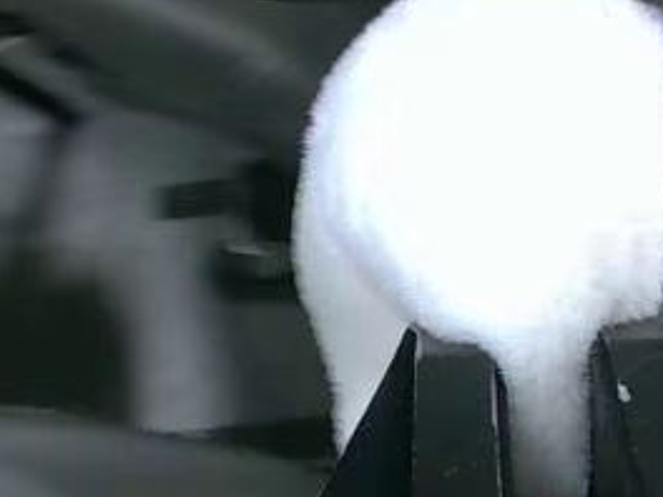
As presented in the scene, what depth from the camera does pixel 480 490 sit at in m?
0.068

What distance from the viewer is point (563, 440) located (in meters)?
0.081

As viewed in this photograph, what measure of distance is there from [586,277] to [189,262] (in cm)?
82.0

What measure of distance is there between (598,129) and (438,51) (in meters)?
0.016

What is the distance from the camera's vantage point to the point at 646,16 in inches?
3.85

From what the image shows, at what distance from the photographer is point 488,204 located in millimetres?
84

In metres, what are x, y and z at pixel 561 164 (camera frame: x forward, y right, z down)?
(0.084, 0.020, -0.007)

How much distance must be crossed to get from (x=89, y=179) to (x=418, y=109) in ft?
2.796

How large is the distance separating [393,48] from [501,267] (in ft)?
0.081

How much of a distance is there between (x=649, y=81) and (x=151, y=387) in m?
0.809

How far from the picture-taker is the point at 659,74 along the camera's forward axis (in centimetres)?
9.1

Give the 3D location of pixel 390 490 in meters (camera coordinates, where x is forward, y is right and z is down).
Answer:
(0.071, 0.004, 0.017)

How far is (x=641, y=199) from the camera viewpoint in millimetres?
86

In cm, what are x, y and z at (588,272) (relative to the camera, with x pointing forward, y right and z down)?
(8.3, 2.2, 0.2)

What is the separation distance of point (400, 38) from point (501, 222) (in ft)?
0.071

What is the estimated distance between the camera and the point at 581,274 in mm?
83

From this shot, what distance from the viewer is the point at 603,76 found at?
0.289 feet

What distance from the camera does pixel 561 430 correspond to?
8.1 centimetres
